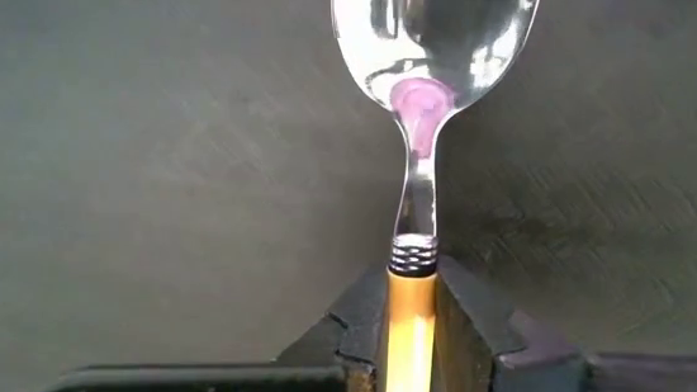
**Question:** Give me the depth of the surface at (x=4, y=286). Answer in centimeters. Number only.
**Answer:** 17.9

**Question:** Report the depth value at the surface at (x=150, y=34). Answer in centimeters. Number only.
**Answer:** 13.6

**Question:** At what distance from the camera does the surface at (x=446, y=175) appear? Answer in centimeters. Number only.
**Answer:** 11.4

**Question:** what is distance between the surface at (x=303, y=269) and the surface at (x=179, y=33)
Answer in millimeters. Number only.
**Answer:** 84

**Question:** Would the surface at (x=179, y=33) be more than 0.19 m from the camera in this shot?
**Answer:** No

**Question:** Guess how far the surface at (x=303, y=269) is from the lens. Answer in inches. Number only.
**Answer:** 5.2

